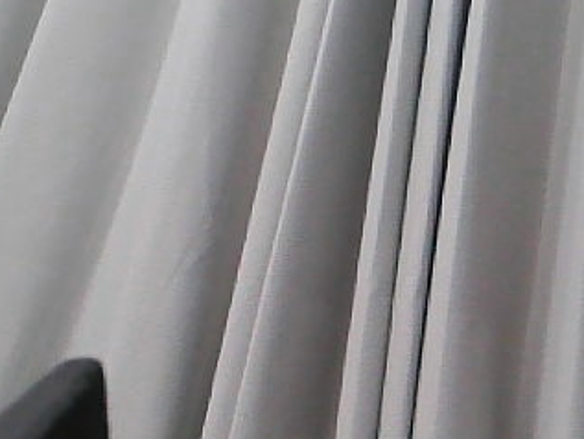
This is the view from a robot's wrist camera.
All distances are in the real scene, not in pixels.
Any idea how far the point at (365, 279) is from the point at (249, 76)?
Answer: 24.1 cm
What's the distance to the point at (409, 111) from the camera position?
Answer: 70.2 cm
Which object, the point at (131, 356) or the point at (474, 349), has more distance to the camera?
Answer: the point at (131, 356)
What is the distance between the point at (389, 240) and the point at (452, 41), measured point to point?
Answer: 16.4 cm
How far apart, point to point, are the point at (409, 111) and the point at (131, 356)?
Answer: 31.2 cm
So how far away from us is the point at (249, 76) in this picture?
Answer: 82.3 cm
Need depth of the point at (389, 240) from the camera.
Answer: 69.1 cm
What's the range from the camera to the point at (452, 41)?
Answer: 69.3 cm
